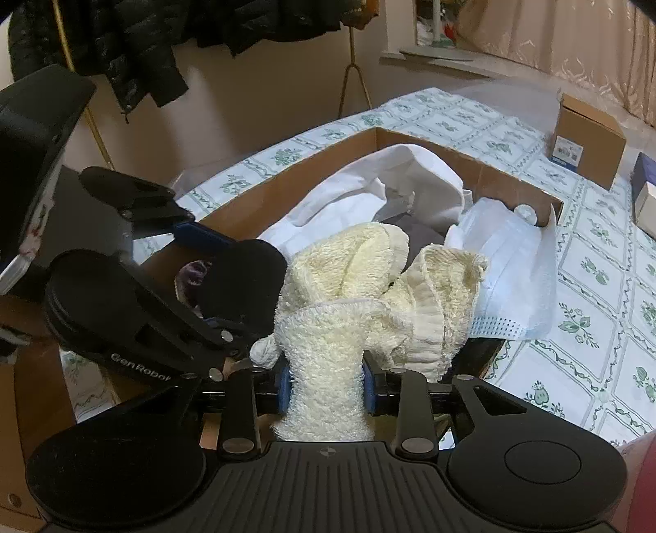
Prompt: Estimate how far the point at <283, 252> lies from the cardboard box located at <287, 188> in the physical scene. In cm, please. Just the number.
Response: 8.3

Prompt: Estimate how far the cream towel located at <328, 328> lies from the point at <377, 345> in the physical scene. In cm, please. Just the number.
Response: 2.5

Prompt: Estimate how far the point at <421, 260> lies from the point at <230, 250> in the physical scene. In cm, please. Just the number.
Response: 13.1

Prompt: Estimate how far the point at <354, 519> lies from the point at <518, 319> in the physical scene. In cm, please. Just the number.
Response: 12.8

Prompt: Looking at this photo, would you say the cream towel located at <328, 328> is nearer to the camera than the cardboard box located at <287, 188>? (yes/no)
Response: Yes

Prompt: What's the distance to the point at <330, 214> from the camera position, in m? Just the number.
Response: 0.224

